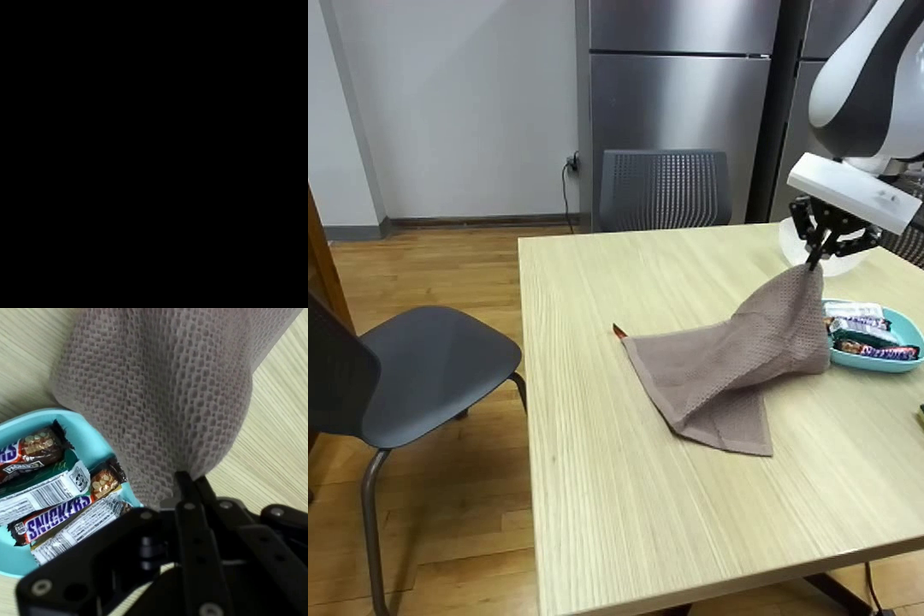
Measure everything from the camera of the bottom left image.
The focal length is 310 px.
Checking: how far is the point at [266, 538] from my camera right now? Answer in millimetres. The depth is 100 millimetres.
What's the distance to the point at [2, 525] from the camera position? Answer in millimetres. The camera is 301 millimetres from the point at [2, 525].
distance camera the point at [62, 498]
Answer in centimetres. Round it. I'd say 29 centimetres.
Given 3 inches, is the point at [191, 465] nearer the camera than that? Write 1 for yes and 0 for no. 0
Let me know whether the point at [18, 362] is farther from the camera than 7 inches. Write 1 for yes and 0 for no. 1
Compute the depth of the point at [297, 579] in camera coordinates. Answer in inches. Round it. Roughly 3 inches.
